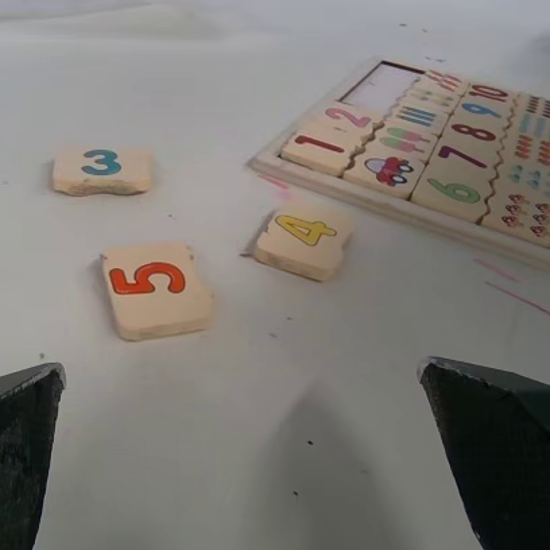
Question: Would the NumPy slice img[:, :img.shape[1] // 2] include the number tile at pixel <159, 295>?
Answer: yes

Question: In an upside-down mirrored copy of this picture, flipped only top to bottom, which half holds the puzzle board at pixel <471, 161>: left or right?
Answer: right

